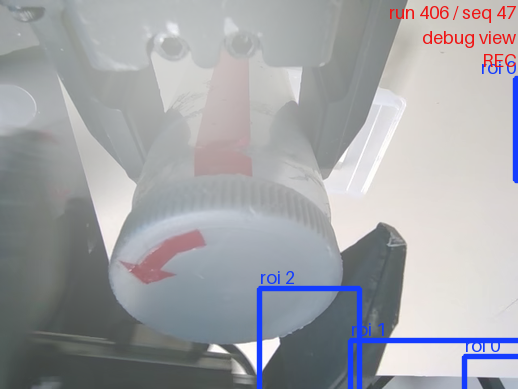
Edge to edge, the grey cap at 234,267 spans 5.0 centimeters.
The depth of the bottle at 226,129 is 8.0 centimeters.
